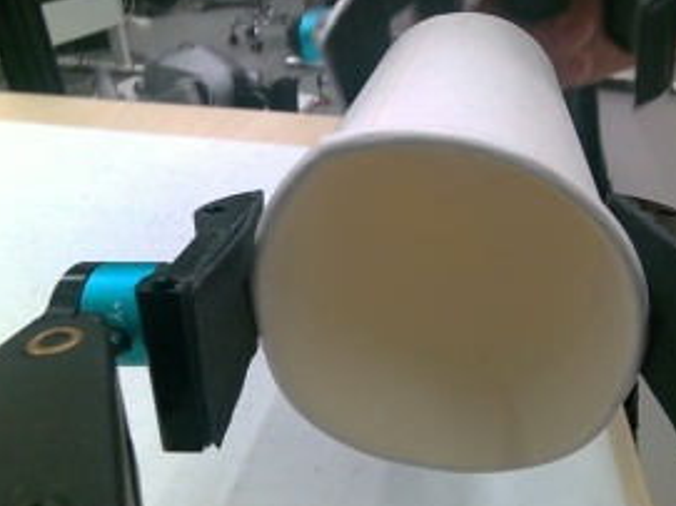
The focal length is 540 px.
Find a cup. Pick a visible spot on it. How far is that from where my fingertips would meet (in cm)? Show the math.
Where the fingertips would meet: pixel (430, 259), depth ≈ 11.4 cm
Cup: pixel (452, 297), depth ≈ 8.7 cm
Forward = object depth - fingertip depth = 8.7 - 11.4 = -2.7 cm
Right of the fingertips ≈ 0.1 cm
Down from the fingertips ≈ 0.4 cm
Distance = √(forward² + right² + down²) = √((-2.7)² + 0.1² + 0.4²) = 2.7 cm
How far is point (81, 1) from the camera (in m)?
2.122
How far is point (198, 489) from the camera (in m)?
0.192
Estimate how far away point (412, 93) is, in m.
0.088
